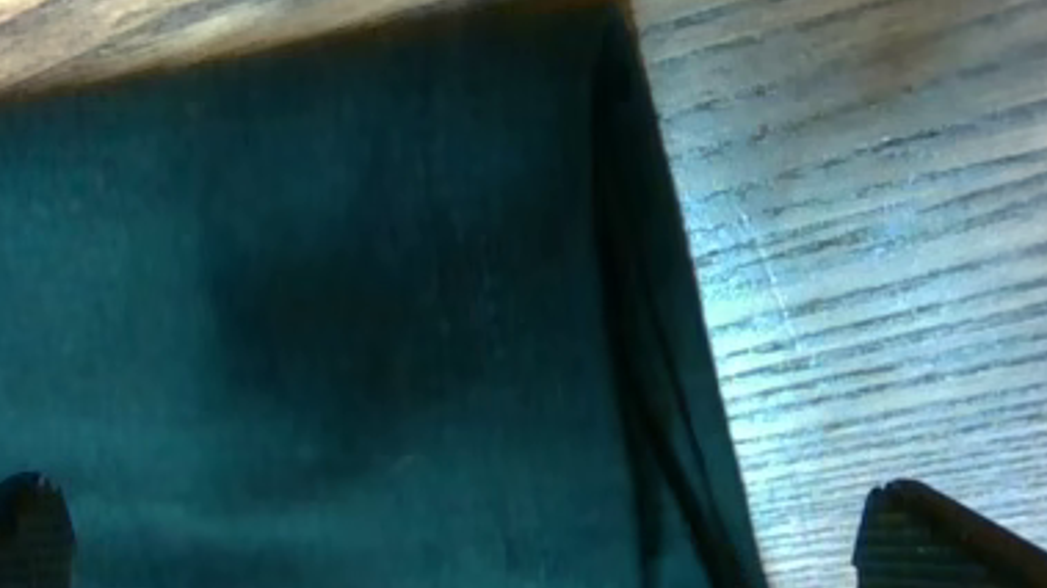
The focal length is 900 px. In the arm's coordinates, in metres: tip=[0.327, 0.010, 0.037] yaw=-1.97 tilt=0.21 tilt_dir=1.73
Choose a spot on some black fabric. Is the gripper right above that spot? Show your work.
Black fabric: pixel (277, 288)
Where the gripper would land: (512, 292)
Gap right in the picture ≈ -0.036 m
Gap up in the picture ≈ -0.004 m
Picture right, in the arm's axes = (cos(yaw), sin(yaw)) = (cos(-1.97), sin(-1.97)) = (-0.389, -0.921)
Picture up, in the arm's axes = (-sin(yaw), cos(yaw)) = (0.921, -0.389)
Move = gap right × picture right + gap up × picture up = -0.036 × (-0.389, -0.921) + (-0.004) × (0.921, -0.389) = (0.010, 0.035) m
Target = tip + move = (0.327, 0.010) + (0.010, 0.035) = (0.337, 0.045) m
Length of the move = √(0.010² + 0.035²) = 0.036 m
Lined up (within 0.02 m)? 0.036 ≥ 0.02, so no
